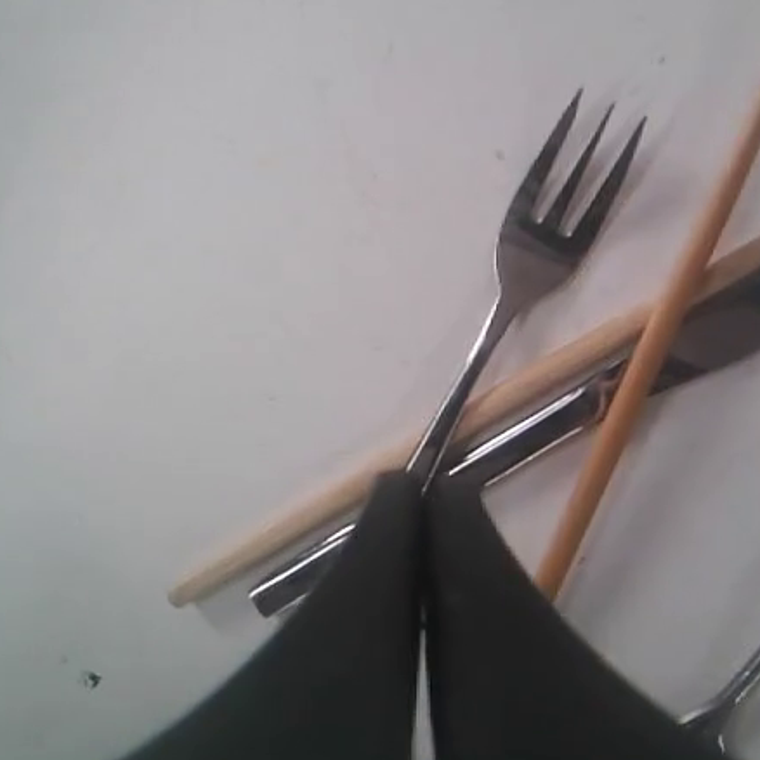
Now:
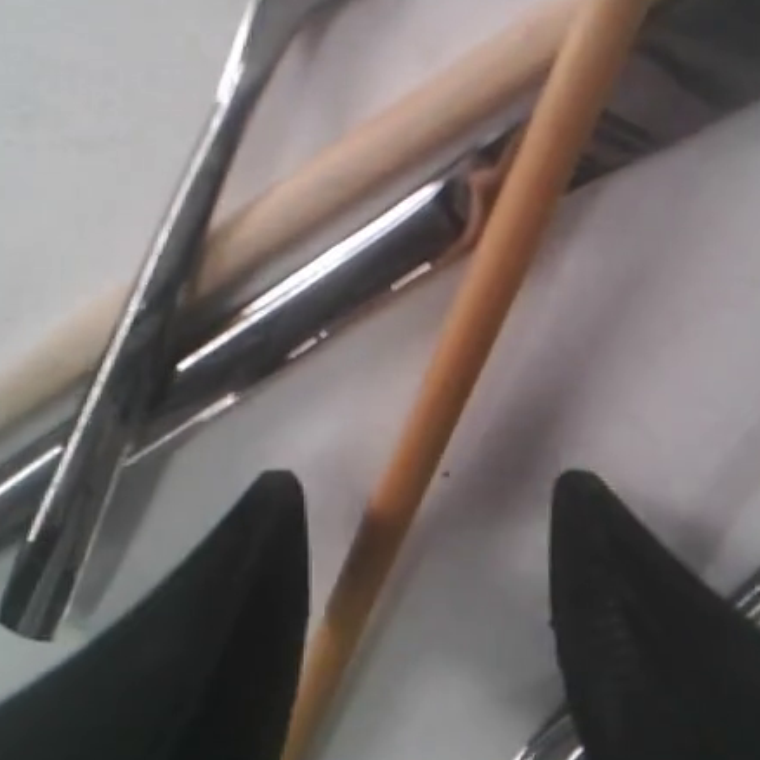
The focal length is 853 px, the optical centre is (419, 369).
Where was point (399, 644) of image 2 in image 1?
hidden
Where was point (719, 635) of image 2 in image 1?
on the gripper
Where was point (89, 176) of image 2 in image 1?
[388, 411]
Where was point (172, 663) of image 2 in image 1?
on the gripper
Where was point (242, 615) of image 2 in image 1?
on the gripper
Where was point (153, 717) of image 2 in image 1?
on the gripper
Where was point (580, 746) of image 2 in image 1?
on the gripper
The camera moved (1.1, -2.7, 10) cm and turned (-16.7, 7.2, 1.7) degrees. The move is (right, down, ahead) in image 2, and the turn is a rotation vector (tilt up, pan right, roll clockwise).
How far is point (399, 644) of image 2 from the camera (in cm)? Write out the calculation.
In image 1: hidden, so can't triangulate
Depth by eye ≈ 15.2 cm
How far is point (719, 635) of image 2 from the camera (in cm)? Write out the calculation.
In image 1: it moves with the camera, so can't triangulate
Depth by eye ≈ 7.8 cm
